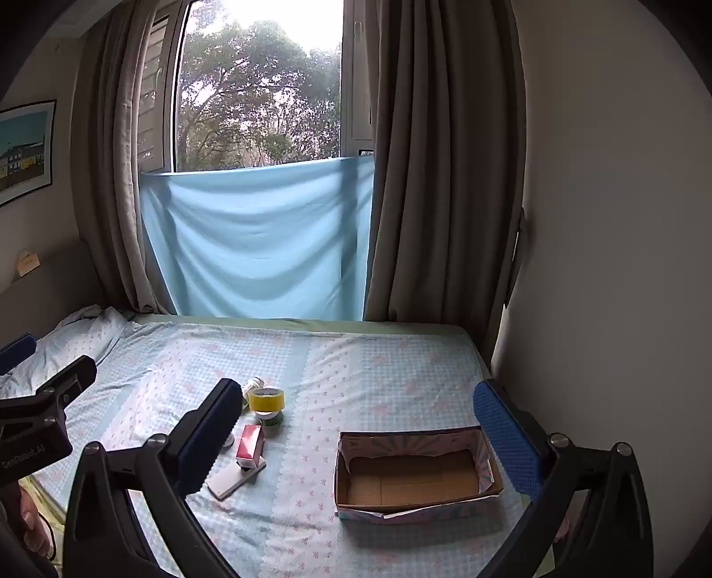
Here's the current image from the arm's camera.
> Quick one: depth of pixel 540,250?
74 cm
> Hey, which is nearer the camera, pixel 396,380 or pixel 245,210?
Pixel 396,380
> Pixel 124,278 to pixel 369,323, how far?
120 cm
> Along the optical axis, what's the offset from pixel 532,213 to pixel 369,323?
30 cm
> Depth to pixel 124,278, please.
97 cm
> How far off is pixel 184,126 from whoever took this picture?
92 cm
